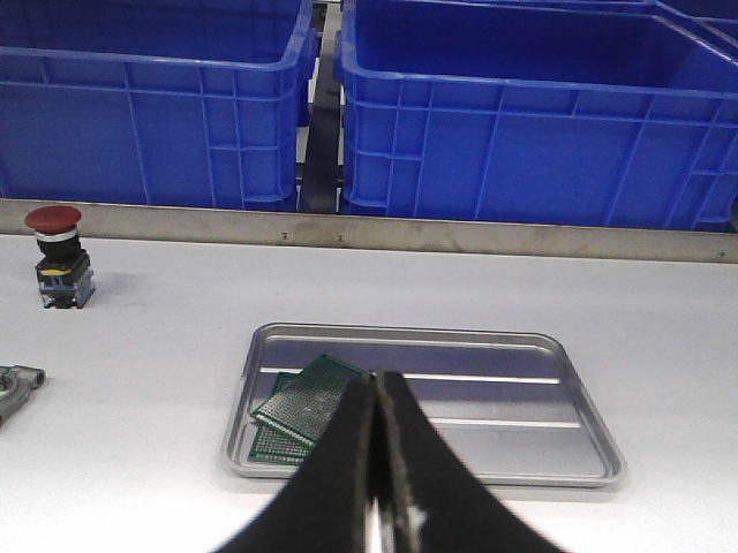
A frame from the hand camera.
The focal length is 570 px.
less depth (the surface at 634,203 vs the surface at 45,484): The surface at 45,484
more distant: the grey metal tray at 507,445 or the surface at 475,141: The surface at 475,141
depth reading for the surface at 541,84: 504 millimetres
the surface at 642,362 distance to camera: 445 millimetres
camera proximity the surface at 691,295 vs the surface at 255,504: The surface at 255,504
